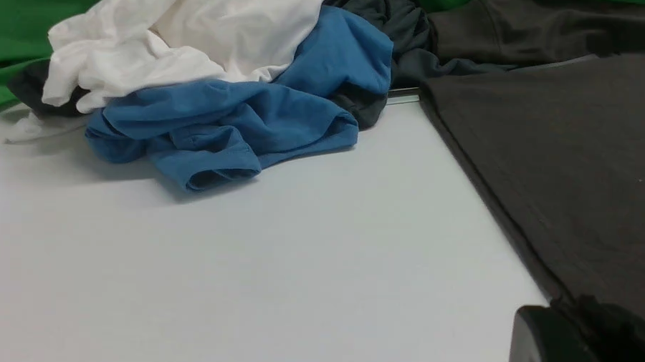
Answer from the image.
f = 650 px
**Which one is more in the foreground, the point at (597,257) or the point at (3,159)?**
Pretty sure it's the point at (597,257).

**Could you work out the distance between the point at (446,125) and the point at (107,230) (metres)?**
It comes to 0.258 m.

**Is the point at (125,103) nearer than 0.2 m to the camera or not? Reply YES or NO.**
NO

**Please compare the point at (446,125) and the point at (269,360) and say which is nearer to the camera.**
Should be the point at (269,360).

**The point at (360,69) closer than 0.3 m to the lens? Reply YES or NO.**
NO

